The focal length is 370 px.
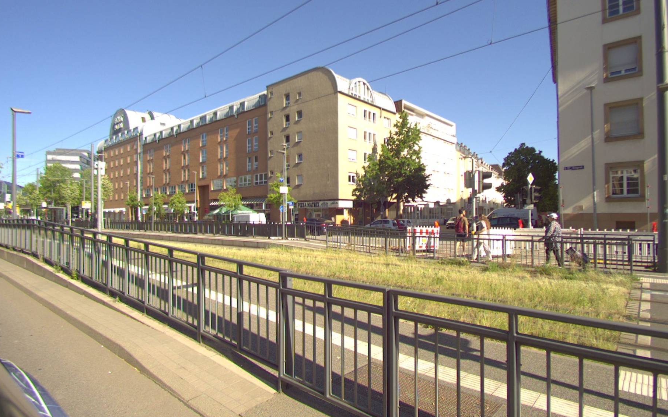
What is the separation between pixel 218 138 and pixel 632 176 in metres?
54.2

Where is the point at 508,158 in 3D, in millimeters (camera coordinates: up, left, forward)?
(7137, -25614, 54548)

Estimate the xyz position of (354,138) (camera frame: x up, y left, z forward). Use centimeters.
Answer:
(844, -249, 4566)

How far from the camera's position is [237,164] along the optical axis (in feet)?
187

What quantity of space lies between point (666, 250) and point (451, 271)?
7142 millimetres

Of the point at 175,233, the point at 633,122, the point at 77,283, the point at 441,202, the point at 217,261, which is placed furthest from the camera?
the point at 441,202

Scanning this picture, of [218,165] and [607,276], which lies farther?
[218,165]

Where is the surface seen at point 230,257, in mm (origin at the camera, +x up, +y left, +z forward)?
(-1752, 3834, 13452)

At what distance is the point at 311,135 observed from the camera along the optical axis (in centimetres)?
4574

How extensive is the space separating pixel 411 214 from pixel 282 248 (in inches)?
1782

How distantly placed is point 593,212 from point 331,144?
28.3 m

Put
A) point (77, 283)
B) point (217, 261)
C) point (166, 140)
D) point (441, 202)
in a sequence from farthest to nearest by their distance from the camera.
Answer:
point (166, 140) → point (441, 202) → point (217, 261) → point (77, 283)

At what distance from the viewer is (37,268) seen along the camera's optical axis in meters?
8.31

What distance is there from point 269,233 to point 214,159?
149 ft

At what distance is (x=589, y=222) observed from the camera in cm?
2045

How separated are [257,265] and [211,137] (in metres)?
55.3

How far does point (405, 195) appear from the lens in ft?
142

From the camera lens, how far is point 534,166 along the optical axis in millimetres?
51275

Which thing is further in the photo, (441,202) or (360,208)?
(441,202)

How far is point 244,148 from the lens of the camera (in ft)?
184

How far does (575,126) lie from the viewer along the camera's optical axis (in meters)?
21.0

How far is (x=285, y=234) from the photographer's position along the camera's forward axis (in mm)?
19491
